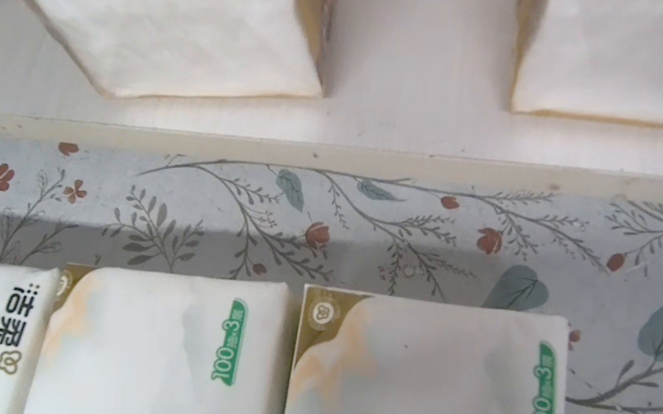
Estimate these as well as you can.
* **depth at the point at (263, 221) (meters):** 0.26
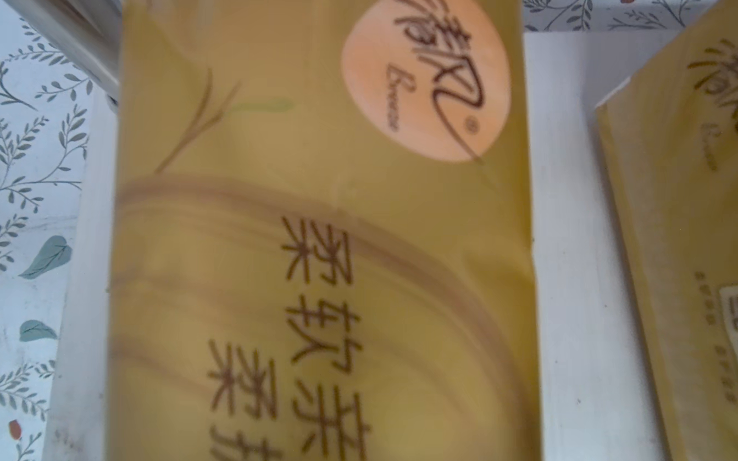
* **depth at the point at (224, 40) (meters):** 0.06
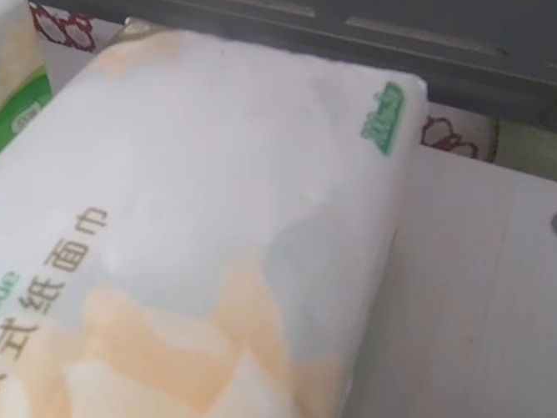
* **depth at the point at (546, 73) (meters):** 0.27
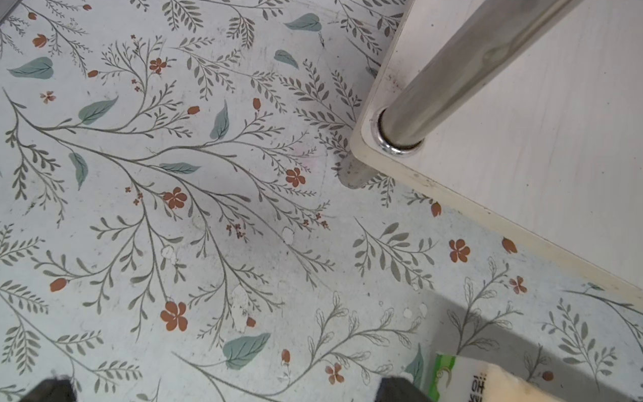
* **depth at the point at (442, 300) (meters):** 0.26
